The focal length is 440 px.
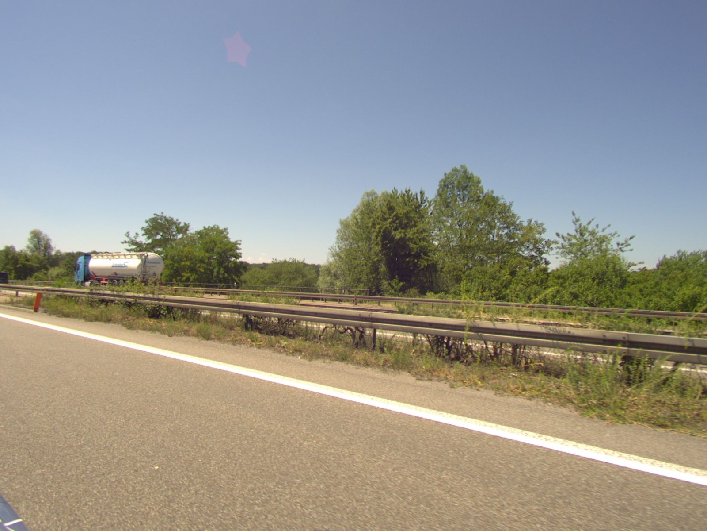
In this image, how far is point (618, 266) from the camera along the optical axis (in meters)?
28.1

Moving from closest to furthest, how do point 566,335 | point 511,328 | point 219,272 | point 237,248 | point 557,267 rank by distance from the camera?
point 566,335 → point 511,328 → point 557,267 → point 219,272 → point 237,248

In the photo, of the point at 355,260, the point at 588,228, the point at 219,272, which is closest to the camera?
the point at 588,228

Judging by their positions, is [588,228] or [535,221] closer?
[588,228]

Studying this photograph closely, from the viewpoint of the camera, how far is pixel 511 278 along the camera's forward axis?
2930 centimetres

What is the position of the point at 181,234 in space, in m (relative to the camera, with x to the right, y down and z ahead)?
(-24.91, -4.35, 62.37)

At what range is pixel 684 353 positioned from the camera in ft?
18.0

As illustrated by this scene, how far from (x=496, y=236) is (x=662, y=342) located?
33937 mm

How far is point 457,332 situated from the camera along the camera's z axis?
721 cm

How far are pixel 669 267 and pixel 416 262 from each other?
1649cm

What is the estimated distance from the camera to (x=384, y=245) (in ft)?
114

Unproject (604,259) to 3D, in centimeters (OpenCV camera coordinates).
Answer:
(1577, -36, 2882)

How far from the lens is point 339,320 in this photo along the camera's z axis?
8672mm

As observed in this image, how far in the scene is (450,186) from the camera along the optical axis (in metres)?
36.6

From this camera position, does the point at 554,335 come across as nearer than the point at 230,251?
Yes

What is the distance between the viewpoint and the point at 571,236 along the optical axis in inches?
1334

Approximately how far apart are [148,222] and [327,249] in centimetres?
2756

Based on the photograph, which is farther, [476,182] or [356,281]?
[356,281]

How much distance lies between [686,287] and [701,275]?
8080 millimetres

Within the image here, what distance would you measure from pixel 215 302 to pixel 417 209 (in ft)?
93.0

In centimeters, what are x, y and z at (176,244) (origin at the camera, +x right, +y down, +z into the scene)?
(-2238, -264, 5431)

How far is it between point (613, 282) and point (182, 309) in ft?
82.5

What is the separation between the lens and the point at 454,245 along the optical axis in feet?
114
